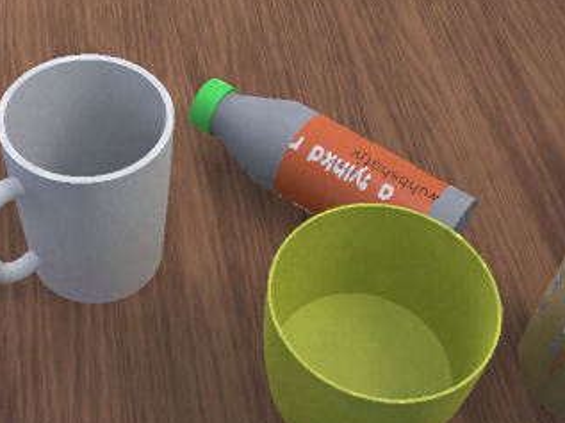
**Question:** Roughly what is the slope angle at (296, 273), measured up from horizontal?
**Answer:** 86°

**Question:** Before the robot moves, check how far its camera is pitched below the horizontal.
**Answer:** 52°

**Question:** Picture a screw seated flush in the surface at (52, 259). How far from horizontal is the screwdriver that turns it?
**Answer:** 4°

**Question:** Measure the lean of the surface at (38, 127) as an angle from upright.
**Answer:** 3°

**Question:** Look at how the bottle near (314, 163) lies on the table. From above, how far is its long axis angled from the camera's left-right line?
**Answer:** 34°

